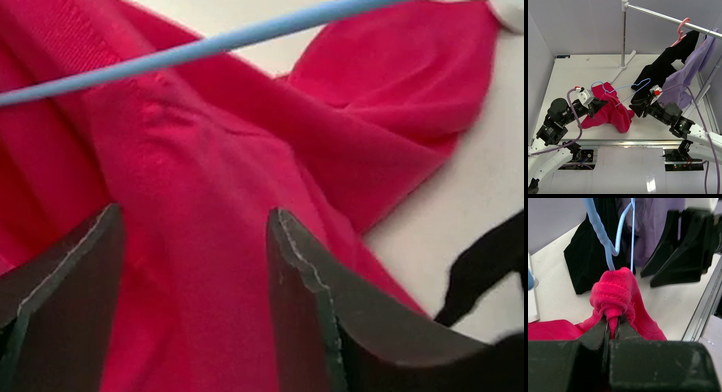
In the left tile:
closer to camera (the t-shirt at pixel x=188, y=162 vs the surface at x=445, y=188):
The t-shirt at pixel x=188, y=162.
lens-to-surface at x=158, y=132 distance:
0.183m.
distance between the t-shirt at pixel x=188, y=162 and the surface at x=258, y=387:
0.104m.
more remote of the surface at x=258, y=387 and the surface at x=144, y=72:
The surface at x=258, y=387.
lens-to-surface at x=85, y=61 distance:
0.171m.
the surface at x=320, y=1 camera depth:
0.554m.
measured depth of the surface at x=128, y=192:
0.190m.
